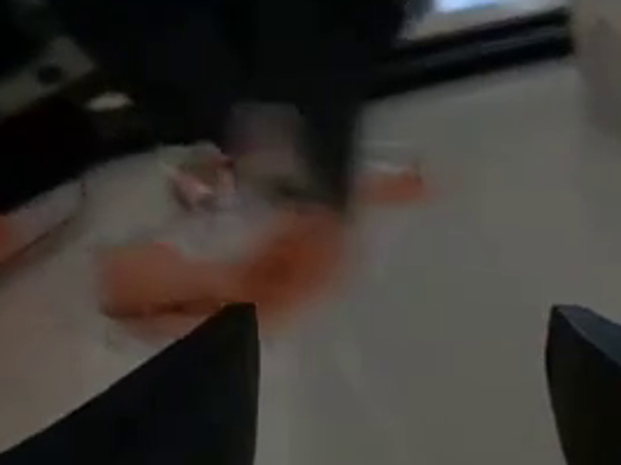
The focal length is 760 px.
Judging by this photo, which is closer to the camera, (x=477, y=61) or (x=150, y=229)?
(x=150, y=229)

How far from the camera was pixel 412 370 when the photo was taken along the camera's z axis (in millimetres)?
349

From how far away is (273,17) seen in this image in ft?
0.47

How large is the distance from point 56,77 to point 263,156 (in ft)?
0.28

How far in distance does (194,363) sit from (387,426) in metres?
0.25

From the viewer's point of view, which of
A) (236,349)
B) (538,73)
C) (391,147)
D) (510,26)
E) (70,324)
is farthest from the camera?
(510,26)

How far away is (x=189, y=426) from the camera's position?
0.07 metres

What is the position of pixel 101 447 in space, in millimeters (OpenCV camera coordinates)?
(-18, 18, 65)

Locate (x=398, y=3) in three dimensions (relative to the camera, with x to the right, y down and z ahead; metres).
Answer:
(0.021, -0.054, 0.175)

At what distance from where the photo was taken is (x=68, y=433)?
0.07 meters

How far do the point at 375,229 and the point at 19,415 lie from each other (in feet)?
0.71

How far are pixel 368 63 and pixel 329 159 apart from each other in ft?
0.14

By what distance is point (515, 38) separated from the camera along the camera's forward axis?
2.106 ft

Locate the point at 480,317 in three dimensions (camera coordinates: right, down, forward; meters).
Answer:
(0.083, 0.041, 0.370)

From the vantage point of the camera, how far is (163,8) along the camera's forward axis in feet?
0.51

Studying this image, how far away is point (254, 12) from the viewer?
0.15 meters

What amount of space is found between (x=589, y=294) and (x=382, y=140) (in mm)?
225

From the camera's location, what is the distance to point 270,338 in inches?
15.29

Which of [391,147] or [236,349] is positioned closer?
[236,349]

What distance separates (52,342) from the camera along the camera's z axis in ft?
1.39

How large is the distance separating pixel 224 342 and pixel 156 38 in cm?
8.6

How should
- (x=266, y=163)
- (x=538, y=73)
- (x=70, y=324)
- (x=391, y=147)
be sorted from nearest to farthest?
(x=266, y=163) → (x=70, y=324) → (x=391, y=147) → (x=538, y=73)

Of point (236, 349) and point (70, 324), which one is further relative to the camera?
point (70, 324)
